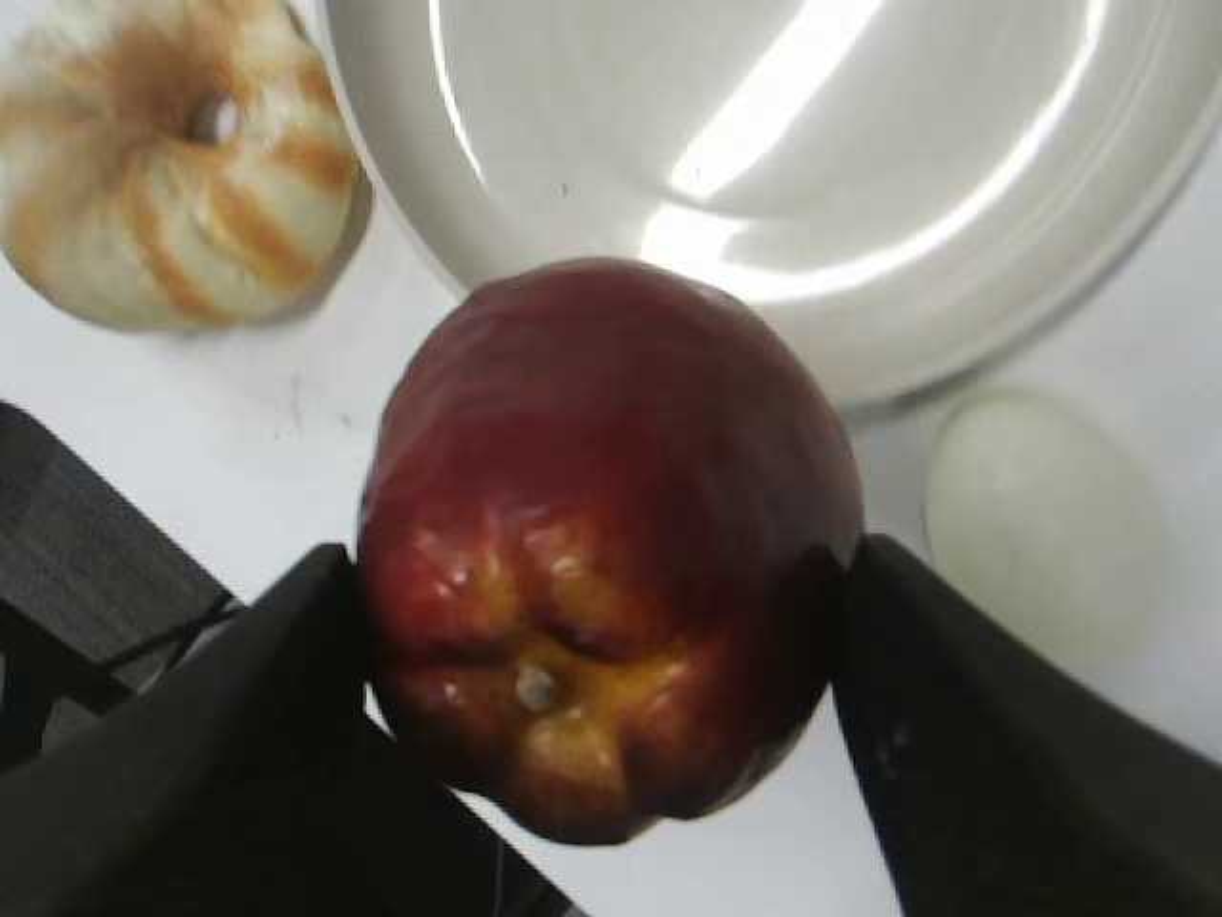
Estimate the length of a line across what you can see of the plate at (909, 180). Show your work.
Physical size ≈ 16.3 cm
Edge pixels: (390, 201), (1165, 201)
Size in the image = 1165 - 390 = 775 px
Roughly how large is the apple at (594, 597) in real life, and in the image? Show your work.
Physical size ≈ 6.7 cm
Edge pixels: (544, 835), (664, 273)
Size in the image = √((664 - 544)² + (835 - 273)²) = 575 px
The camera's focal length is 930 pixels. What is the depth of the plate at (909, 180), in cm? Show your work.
Depth = focal length × physical size / size in the image = 930 × 16.3 / 775 = 19.6 cm
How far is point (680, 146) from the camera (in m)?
0.213
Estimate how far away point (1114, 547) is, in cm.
19.3
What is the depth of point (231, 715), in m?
0.081
